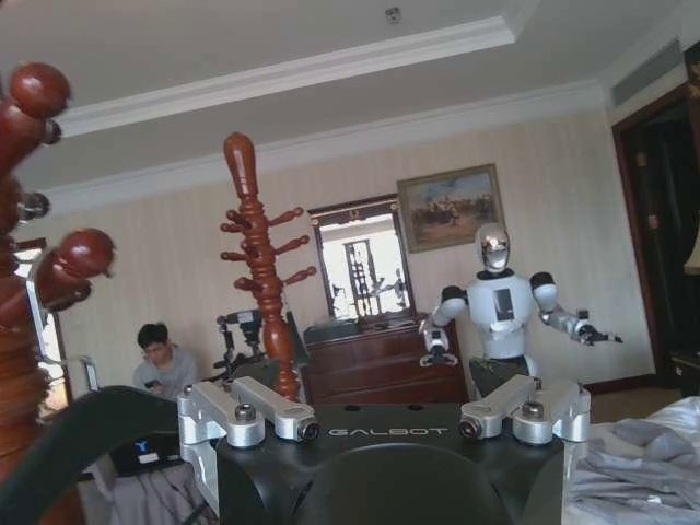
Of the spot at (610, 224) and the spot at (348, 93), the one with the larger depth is the spot at (610, 224).
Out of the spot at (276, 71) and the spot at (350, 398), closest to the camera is the spot at (276, 71).
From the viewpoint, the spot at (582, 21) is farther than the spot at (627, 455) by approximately 1.20 metres.
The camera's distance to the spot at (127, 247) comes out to 3.73 metres.
